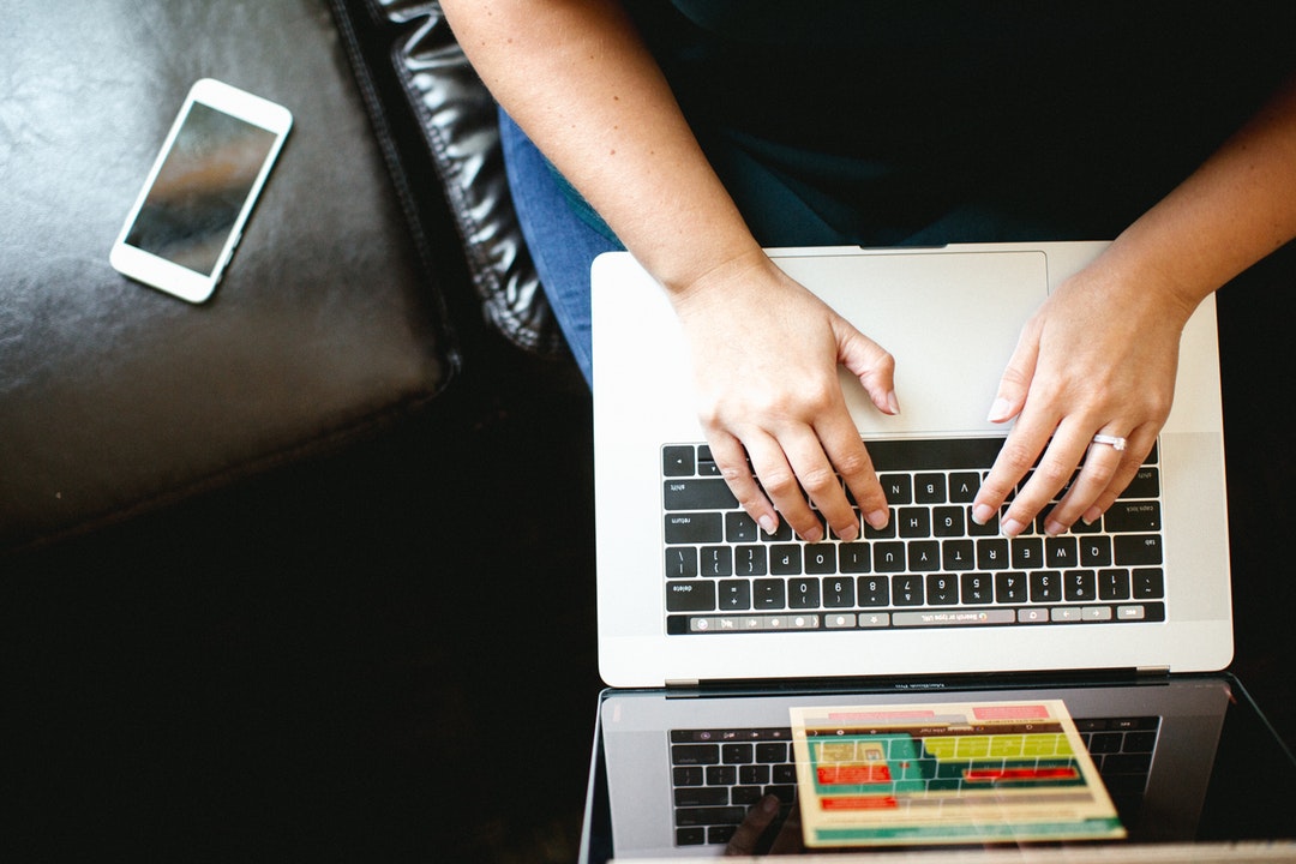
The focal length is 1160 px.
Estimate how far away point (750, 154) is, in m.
0.67
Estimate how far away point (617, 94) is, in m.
0.59
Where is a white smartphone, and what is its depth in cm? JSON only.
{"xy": [199, 190], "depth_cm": 72.2}
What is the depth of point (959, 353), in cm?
62.2
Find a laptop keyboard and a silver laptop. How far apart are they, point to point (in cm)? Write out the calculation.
Laptop keyboard: at (904, 555), depth ≈ 62.3 cm
Silver laptop: at (929, 481), depth ≈ 62.1 cm
Difference across the image ≈ 4.2 cm
Depth difference = 62.3 − 62.1 = 0.2 cm
Distance = √(difference across the image² + depth difference²) = √(4.2² + 0.2²) = 4.2 cm
